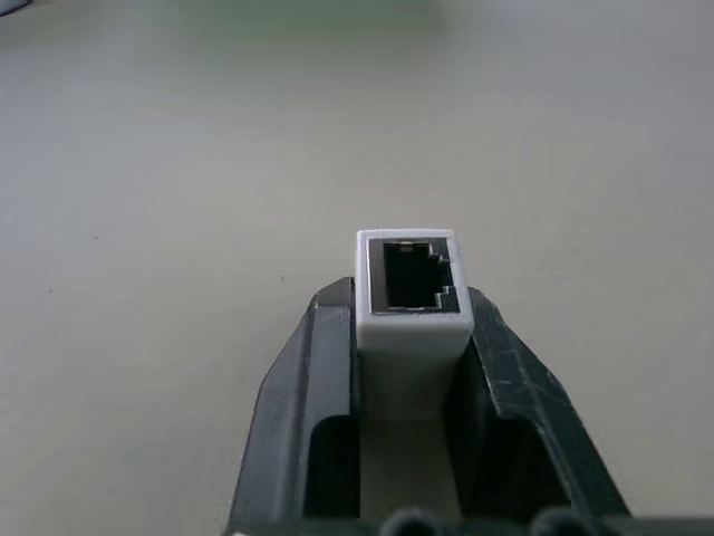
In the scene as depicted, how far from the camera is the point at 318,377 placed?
6.3cm

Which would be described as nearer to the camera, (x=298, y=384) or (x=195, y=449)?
(x=298, y=384)

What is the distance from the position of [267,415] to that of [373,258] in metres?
0.031

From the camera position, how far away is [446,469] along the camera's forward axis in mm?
79

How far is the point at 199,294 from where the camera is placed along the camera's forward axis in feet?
0.360

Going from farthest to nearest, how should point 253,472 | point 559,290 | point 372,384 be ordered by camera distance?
1. point 559,290
2. point 372,384
3. point 253,472

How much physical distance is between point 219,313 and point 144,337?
0.70 inches

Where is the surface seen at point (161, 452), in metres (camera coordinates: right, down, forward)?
(-0.039, 0.036, 0.086)

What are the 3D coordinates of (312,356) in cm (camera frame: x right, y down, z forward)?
(-0.7, 1.3, 6.7)

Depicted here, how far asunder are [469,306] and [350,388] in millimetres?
23

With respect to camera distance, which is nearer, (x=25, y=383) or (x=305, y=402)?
(x=305, y=402)

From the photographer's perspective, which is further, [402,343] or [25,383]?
[25,383]

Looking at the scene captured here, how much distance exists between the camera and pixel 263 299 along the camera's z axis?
10.8 centimetres

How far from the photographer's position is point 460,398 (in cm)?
7.3

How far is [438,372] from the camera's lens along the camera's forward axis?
0.244 ft

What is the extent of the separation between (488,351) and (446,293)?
0.011 m

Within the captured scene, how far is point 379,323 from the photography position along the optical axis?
0.068 meters

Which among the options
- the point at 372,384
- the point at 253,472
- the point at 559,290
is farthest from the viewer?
the point at 559,290

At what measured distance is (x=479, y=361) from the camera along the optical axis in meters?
0.067

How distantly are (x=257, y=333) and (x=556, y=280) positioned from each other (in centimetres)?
7.7

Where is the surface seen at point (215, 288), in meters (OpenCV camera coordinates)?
(-0.036, 0.005, 0.111)

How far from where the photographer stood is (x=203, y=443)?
0.086 meters
